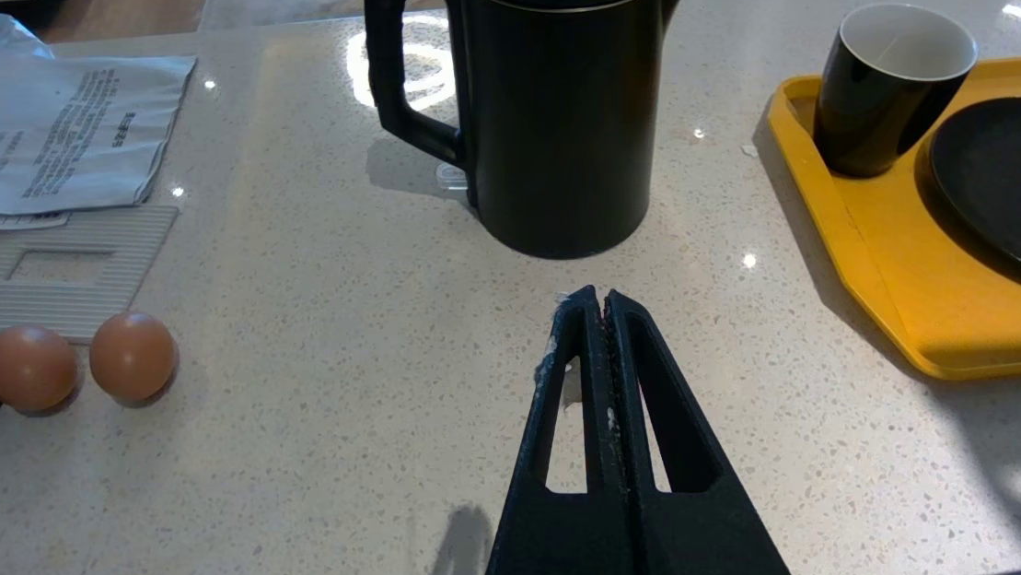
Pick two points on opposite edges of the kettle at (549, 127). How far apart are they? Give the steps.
Physical span: about 18.1 cm
Edges: (383, 127), (654, 127)
Span in pixels = 654 - 383 = 271 px
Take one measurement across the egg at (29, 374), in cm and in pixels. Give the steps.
Physical span: about 5.3 cm
Edges: (29, 325), (29, 411)
Span in pixels = 411 - 325 = 86 px
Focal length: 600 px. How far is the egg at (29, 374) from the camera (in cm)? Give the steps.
Depth = focal length * physical span / span in pixels = 600 * 5.3 / 86 = 37.0 cm
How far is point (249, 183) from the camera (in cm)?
48.2
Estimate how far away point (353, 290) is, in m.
0.426
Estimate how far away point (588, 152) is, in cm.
36.8
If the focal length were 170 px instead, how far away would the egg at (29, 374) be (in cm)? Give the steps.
Depth = focal length * physical span / span in pixels = 170 * 5.3 / 86 = 10.5 cm
